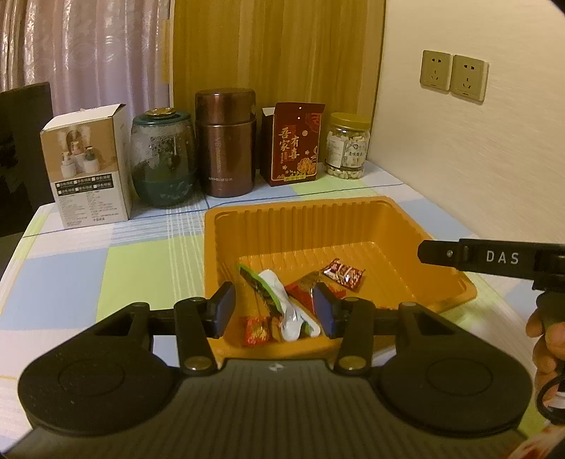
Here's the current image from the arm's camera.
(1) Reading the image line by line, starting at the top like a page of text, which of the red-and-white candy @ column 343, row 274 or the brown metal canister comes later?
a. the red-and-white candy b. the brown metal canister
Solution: a
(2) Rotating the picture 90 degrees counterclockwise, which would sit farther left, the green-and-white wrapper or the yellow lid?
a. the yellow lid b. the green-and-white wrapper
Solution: a
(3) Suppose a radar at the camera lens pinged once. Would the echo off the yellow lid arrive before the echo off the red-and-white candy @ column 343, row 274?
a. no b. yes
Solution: a
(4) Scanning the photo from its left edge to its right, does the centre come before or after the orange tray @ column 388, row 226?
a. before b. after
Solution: a
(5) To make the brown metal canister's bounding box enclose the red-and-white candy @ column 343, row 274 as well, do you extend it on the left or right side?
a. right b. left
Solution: a
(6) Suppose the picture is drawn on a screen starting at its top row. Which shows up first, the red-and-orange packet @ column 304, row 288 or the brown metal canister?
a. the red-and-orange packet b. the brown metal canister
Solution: b
